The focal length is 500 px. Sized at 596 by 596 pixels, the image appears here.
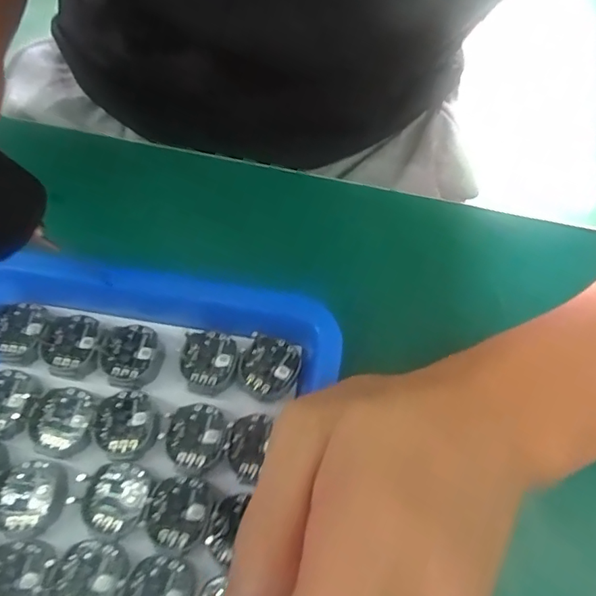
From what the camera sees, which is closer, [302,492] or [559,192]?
[302,492]

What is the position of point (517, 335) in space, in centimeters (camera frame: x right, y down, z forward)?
(8.9, 1.5, 20.0)

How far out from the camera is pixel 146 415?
21.3 centimetres

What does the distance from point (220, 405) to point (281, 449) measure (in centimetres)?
7.2

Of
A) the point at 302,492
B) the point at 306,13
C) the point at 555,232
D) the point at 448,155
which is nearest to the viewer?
the point at 302,492

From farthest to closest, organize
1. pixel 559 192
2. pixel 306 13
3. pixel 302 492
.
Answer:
pixel 559 192 → pixel 306 13 → pixel 302 492

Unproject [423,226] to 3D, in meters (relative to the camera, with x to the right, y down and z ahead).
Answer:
(0.075, -0.043, 0.297)

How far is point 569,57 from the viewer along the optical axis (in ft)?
4.549

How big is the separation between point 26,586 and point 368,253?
0.730 feet

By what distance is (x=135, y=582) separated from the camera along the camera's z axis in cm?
19.2

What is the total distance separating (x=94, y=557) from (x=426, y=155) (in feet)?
1.085

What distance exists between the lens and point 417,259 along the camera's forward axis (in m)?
0.291

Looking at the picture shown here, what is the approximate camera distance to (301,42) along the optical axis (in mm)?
319

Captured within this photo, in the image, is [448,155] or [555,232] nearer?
[555,232]

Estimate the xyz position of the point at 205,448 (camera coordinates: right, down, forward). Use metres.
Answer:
(-0.038, 0.062, 0.209)

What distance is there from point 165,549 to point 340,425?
9.9 centimetres

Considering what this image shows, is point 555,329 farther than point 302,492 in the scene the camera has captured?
Yes

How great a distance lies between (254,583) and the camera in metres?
0.132

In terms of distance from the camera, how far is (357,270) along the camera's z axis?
0.295 m

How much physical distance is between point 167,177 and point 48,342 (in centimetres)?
11.7

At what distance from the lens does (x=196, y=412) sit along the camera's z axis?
0.214 metres

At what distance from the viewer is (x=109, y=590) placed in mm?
190

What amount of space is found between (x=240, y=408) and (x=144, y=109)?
239 millimetres
